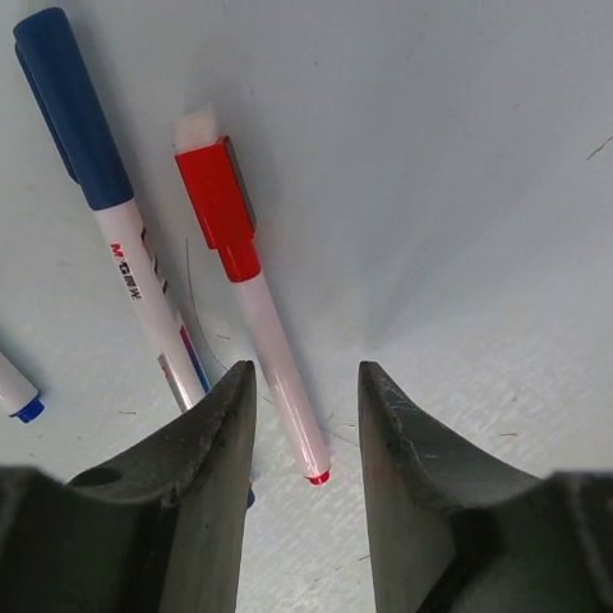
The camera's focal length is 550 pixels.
Centering the tool tip on the dark blue cap at (46, 47) calls for a sideways translation of 5.4 centimetres to the left.
Centering the tool tip on the red pen cap at (211, 179) calls for a sideways translation of 2.1 centimetres to the left.
The axial distance from the jaws to the red pen cap at (211, 179) is 2.1 centimetres.
Along the gripper's pointing direction, the dark blue cap at (46, 47) lies ahead of the fingertips by 3.4 centimetres.
